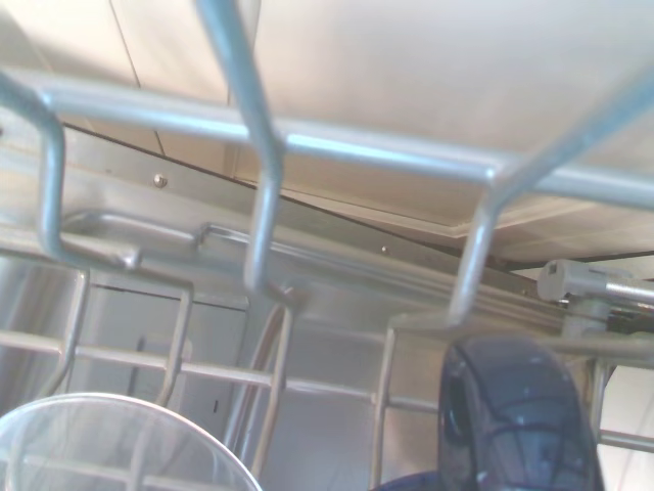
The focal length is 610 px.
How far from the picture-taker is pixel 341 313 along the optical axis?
37.6cm

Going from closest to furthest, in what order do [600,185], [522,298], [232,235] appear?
[600,185]
[232,235]
[522,298]

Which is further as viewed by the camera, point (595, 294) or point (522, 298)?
point (522, 298)

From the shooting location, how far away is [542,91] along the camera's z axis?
0.903ft

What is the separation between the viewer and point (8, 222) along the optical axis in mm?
251

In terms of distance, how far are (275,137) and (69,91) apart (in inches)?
1.13

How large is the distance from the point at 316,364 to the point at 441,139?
0.158 m

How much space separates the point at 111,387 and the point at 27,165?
0.103m

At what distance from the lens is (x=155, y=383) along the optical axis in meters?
0.286

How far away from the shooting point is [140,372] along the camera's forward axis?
0.282 metres

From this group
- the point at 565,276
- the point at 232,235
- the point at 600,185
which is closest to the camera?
the point at 600,185

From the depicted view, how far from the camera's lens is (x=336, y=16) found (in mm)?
240

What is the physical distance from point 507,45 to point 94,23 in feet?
0.588

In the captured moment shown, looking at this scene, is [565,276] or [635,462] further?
[635,462]

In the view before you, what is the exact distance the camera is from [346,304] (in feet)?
1.235

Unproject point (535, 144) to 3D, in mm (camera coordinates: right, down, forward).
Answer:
(112, -58, 346)

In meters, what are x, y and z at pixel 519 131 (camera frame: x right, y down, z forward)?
(0.098, -0.063, 0.330)

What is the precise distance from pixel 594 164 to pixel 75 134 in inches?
11.10

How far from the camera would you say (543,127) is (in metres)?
0.318

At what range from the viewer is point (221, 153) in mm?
475

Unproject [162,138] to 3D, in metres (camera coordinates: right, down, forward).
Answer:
(-0.127, -0.081, 0.451)

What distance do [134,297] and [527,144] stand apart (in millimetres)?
227

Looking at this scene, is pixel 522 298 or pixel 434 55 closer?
pixel 434 55
